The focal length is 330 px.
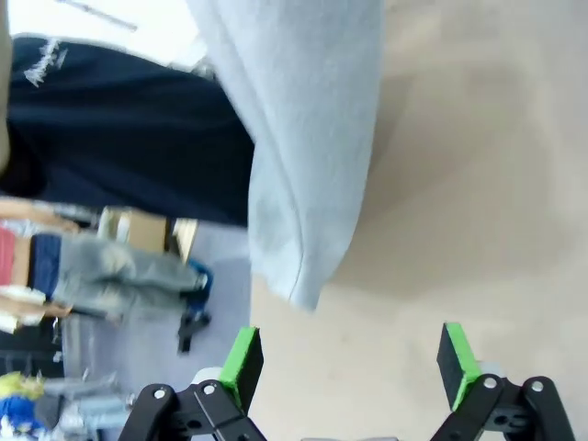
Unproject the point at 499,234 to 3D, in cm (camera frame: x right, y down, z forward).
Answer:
(21.8, 1.1, 30.5)

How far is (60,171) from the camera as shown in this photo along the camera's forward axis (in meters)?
0.39

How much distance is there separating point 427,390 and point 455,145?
0.936 ft

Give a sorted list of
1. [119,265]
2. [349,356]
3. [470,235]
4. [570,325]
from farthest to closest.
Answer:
[119,265], [349,356], [470,235], [570,325]

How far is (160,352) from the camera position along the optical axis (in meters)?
2.36

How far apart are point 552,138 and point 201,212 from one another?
1.800 ft

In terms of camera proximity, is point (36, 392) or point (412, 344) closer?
point (412, 344)

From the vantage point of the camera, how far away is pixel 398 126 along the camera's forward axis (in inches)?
15.86

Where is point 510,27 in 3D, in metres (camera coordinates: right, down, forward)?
(0.276, -0.252, 0.303)

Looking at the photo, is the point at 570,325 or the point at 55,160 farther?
the point at 55,160

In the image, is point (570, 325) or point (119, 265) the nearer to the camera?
point (570, 325)

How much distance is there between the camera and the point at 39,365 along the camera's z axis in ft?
10.63

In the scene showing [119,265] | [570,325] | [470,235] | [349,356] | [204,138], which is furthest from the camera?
[119,265]

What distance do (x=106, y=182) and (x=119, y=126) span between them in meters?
0.09

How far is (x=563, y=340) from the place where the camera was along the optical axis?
239mm

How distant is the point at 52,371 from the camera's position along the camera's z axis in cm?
336.0

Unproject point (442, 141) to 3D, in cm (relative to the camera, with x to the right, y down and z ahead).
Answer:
(17.7, -9.9, 36.1)

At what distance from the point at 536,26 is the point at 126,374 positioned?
3604 mm

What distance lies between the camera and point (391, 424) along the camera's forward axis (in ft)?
1.13

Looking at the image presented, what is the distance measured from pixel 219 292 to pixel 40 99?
1736mm

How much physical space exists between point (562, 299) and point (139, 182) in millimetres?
578

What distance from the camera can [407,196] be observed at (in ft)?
1.26

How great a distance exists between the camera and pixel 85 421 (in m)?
2.14
